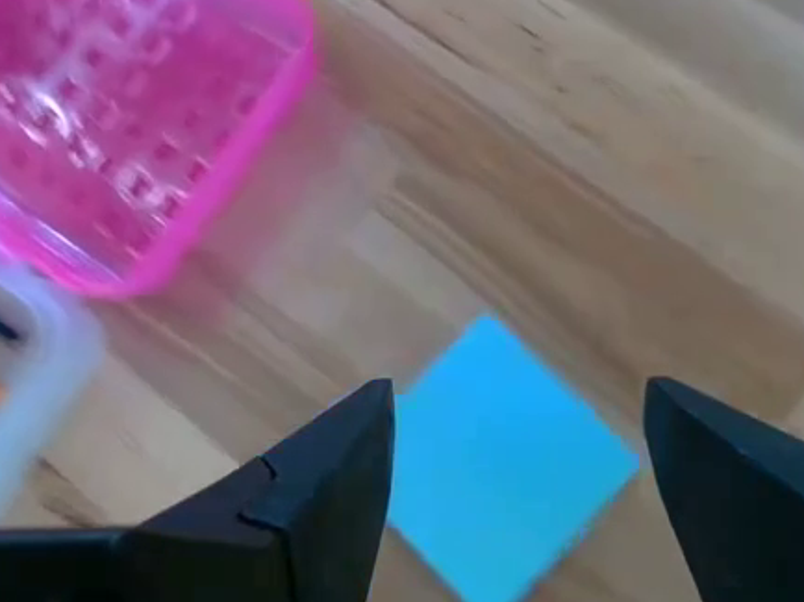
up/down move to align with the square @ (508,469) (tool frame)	7.4 centimetres down
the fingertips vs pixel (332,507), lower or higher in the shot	higher
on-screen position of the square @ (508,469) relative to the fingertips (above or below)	below
